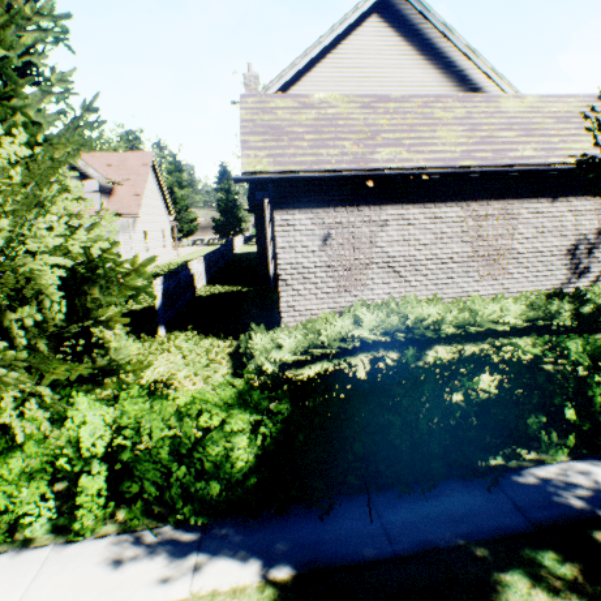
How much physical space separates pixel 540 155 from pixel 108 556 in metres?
10.7

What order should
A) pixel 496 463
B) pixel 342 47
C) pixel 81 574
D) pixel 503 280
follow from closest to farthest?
pixel 81 574, pixel 496 463, pixel 503 280, pixel 342 47

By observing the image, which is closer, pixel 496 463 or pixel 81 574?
pixel 81 574

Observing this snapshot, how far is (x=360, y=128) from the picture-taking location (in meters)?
9.70

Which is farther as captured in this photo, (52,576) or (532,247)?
(532,247)

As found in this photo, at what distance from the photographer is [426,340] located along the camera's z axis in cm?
875

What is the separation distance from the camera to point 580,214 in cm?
939

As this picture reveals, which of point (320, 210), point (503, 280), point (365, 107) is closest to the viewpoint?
point (320, 210)

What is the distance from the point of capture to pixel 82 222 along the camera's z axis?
133 inches

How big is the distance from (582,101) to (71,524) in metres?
15.2

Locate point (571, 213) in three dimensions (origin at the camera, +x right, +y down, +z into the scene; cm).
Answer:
(654, -212, 936)

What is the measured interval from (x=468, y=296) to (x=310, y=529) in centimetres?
637

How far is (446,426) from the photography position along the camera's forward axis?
674 centimetres

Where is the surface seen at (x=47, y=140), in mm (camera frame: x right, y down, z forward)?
(-3830, -2486, 6634)

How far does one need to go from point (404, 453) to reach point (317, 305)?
4224 millimetres

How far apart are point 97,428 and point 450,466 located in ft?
16.3

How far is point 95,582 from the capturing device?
498 centimetres

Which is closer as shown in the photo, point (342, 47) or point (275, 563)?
point (275, 563)

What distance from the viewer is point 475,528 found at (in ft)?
16.6

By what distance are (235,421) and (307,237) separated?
4660mm

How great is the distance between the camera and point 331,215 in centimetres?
890

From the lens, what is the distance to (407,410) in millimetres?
5837

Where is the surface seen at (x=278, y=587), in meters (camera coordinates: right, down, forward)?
(-0.20, 2.99, 4.60)
